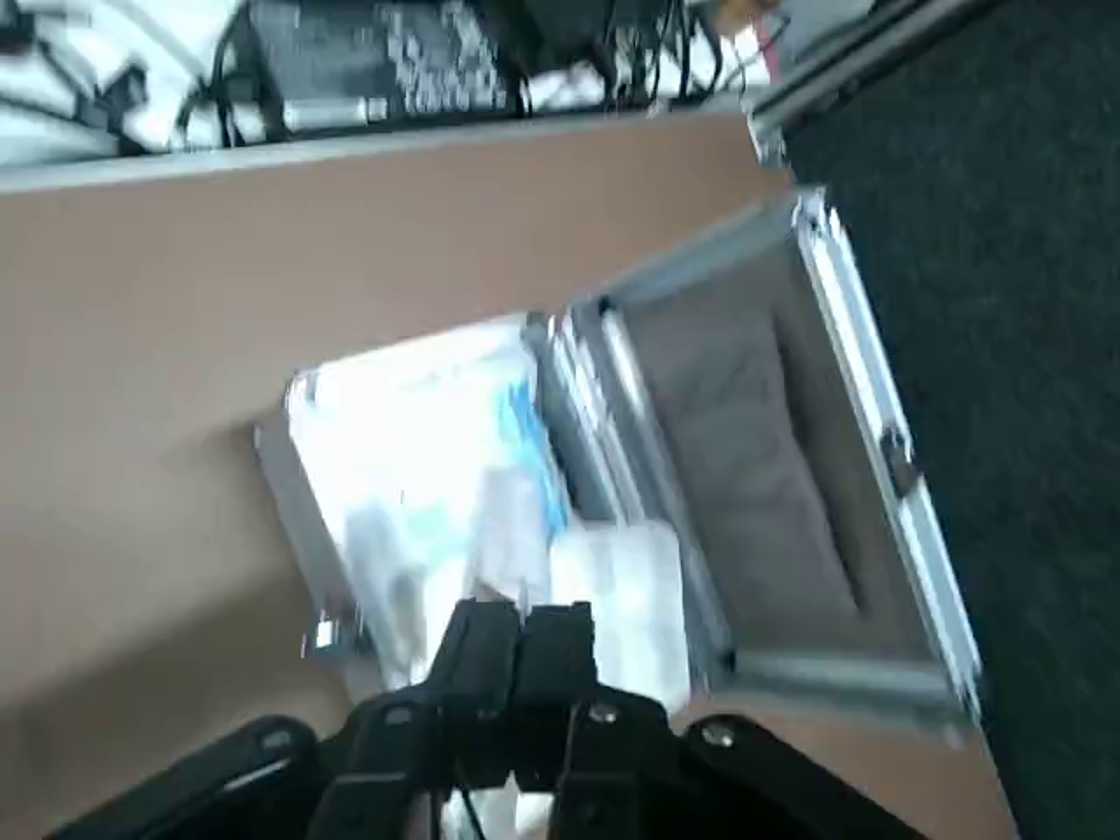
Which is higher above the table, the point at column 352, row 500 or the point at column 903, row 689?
The point at column 903, row 689.

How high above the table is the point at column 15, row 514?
0.0cm.

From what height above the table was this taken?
44.3cm.

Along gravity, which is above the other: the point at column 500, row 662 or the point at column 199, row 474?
The point at column 500, row 662.

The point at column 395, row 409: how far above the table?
9.9cm.

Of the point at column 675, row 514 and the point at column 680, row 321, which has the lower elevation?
The point at column 675, row 514.

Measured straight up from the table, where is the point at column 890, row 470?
27.7cm.

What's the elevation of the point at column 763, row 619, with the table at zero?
15.9cm.

